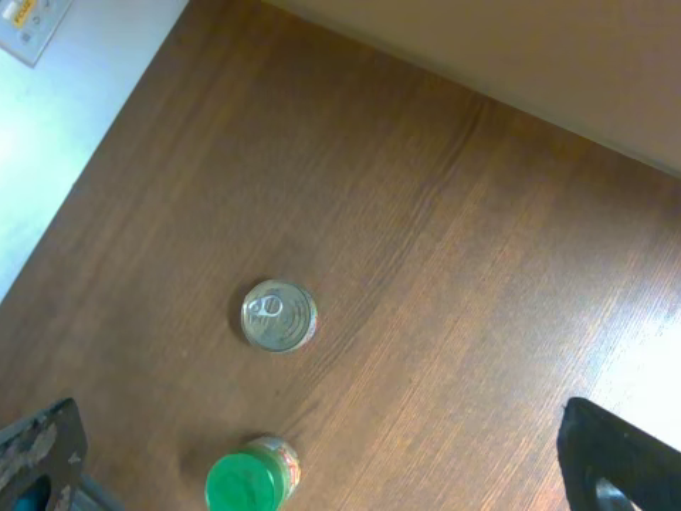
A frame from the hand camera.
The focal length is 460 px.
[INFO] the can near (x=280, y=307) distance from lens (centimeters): 48
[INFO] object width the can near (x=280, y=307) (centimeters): 8
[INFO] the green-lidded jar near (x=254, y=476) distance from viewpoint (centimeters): 40
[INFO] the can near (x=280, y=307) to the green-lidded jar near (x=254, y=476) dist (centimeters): 16
